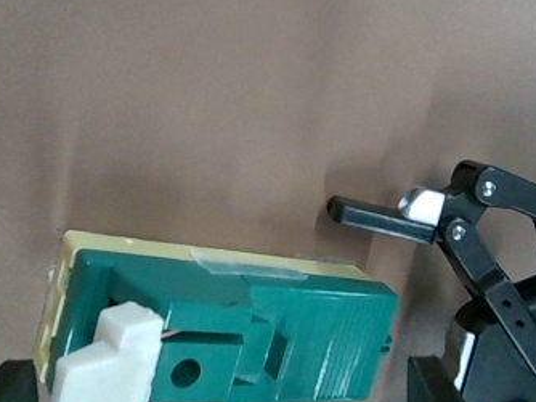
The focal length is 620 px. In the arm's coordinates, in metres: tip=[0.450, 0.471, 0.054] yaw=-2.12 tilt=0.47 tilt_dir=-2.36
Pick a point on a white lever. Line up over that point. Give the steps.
White lever: at (101, 383)
Where the gripper would land: (207, 346)
Offset right in the image ≈ -0.032 m
Offset up in the image ≈ 0.002 m
Image right, in the arm's axes = (cos(yaw), sin(yaw)) = (cos(-2.12), sin(-2.12)) = (-0.522, -0.853)
Image up, in the arm's axes = (-sin(yaw), cos(yaw)) = (0.853, -0.522)
Move = offset right * image right + offset up * image up = -0.032 * (-0.522, -0.853) + 0.002 * (0.853, -0.522) = (0.018, 0.026) m
New position = tip + move = (0.450, 0.471) + (0.018, 0.026) = (0.468, 0.497) m
Length of the move = sqrt(0.018^2 + 0.026^2) = 0.032 m
Lined up before the move (within 0.02 m)? 0.032 >= 0.02, so no
